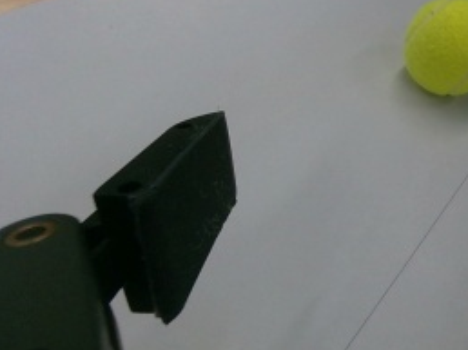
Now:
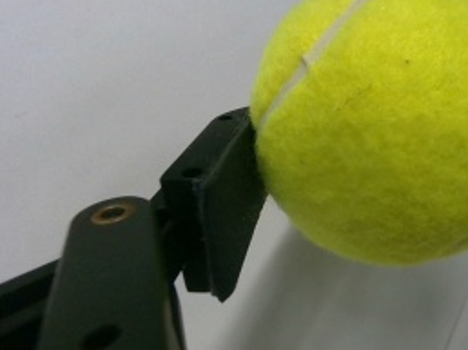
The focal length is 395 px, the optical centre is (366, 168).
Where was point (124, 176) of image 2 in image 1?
[301, 80]
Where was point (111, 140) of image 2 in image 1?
[293, 64]
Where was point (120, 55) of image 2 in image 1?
[294, 28]
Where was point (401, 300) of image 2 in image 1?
[442, 155]
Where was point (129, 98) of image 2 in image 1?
[300, 48]
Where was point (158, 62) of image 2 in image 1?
[313, 33]
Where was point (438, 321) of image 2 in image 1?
[461, 168]
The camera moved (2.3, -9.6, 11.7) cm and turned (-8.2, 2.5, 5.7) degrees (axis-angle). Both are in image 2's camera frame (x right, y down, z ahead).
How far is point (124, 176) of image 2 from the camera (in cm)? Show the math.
Same point in image 1: (301, 80)
Lens distortion: small
With the camera's turn undone = (301, 80) rotated by (8.2, -2.5, -5.7) degrees = (268, 26)
Shift in y = 26 - 176 = -150 px
Pixels from centre = 26 - 168 = -142 px
Depth = (focal length * move down - pixels from centre * move ahead) / shift = (395 * (-9.6) - (-142) * 11.7) / (-150) = (-3792 - (-1661.4)) / (-150) = -2130.6 / (-150) = 14.2 cm
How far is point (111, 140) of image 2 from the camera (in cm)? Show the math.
Same point in image 1: (293, 64)
Lens distortion: small
With the camera's turn undone = (293, 64) rotated by (8.2, -2.5, -5.7) degrees = (257, 9)
Shift in x = 257 - 111 = 146 px
Pixels from centre = 257 - 366 = -109 px
Depth = (focal length * move right - pixels from centre * move ahead) / shift = (395 * 2.3 - (-109) * 11.7) / 146 = (908.5 - (-1275.3)) / 146 = 2183.8 / 146 = 15.0 cm
